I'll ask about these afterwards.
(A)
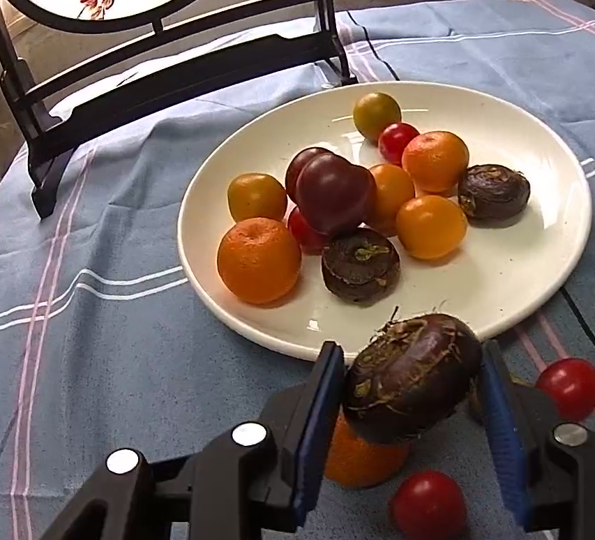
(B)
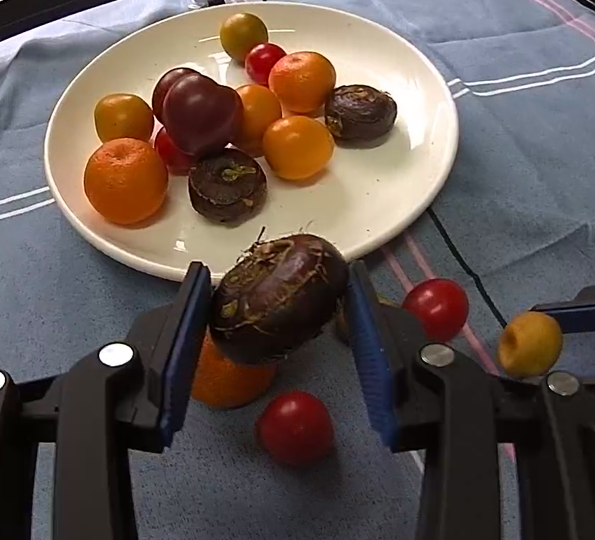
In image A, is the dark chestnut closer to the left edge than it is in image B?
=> no
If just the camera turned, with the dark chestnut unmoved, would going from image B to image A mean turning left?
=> yes
